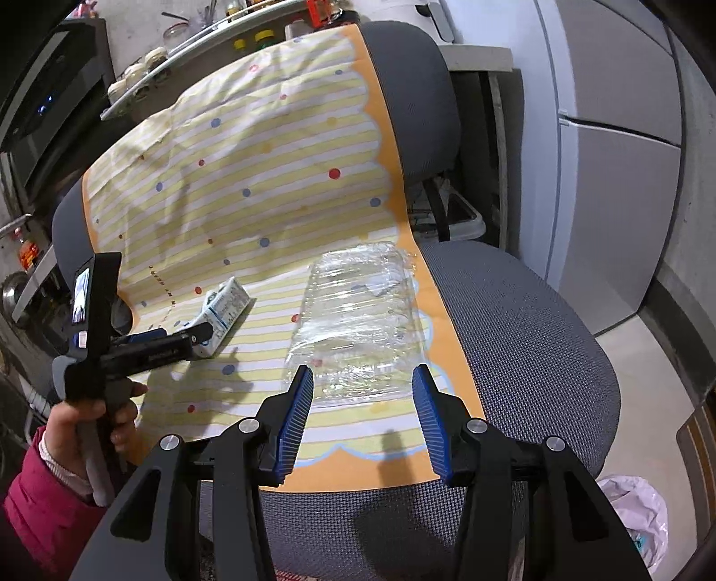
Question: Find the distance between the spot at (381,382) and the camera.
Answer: 0.22 m.

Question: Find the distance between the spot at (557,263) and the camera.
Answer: 0.46 m.

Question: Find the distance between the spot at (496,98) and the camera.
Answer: 0.36 m.

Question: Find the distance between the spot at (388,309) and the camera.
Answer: 0.29 m.

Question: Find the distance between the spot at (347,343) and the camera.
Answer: 0.26 m.

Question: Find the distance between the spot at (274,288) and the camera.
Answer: 0.38 m.

